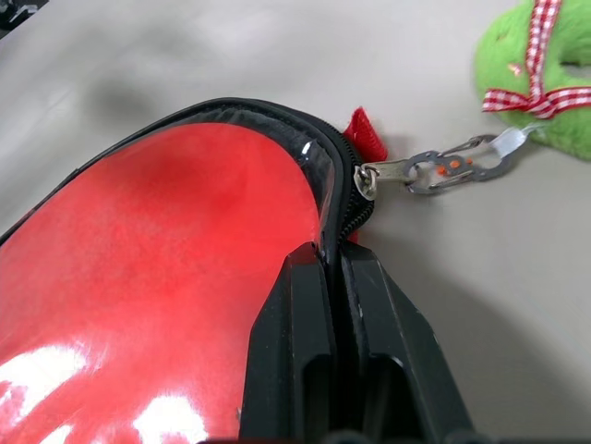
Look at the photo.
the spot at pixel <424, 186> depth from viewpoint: 0.13 meters
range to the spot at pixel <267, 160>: 0.12 meters
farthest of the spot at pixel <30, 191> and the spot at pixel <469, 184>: the spot at pixel <30, 191>
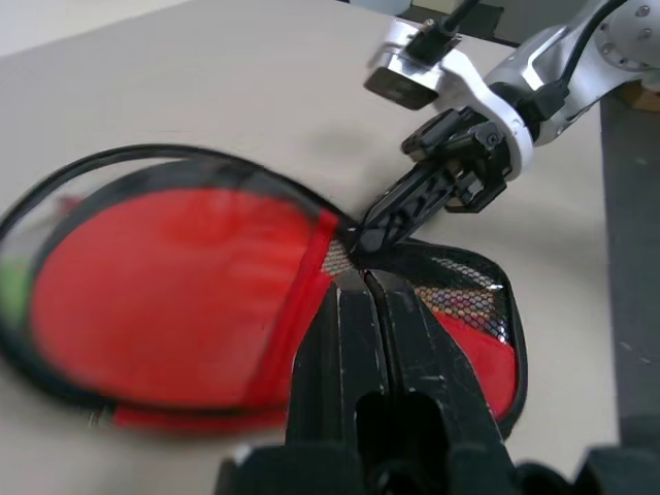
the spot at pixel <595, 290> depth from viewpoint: 0.27 meters
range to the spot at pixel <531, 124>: 0.24 meters
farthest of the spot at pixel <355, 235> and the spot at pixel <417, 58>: the spot at pixel <355, 235>
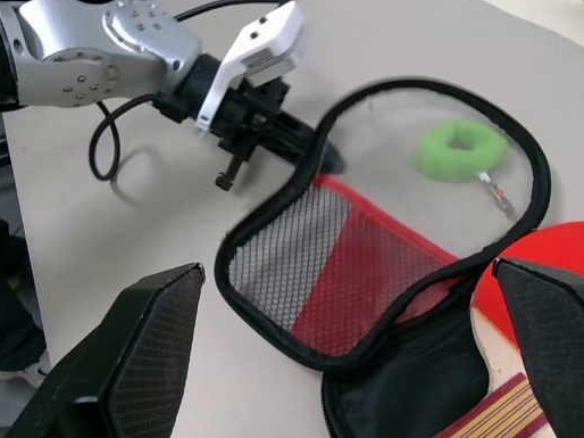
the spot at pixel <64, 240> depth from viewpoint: 0.34 meters
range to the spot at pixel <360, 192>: 0.35 meters
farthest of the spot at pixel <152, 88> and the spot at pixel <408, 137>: the spot at pixel <408, 137>
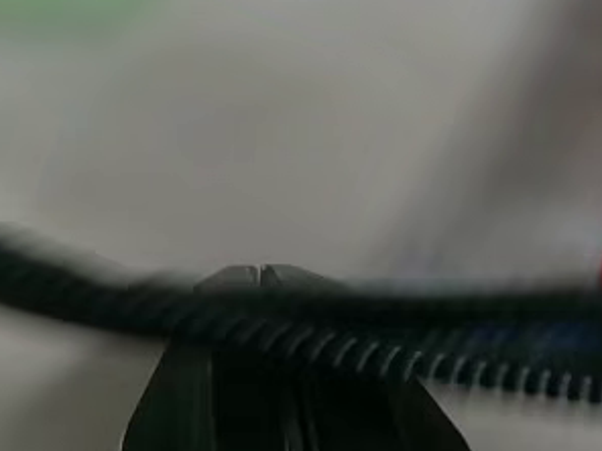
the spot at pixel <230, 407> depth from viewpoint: 0.07 meters
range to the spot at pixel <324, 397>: 0.07 meters
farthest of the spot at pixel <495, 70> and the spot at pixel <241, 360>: the spot at pixel <495, 70>
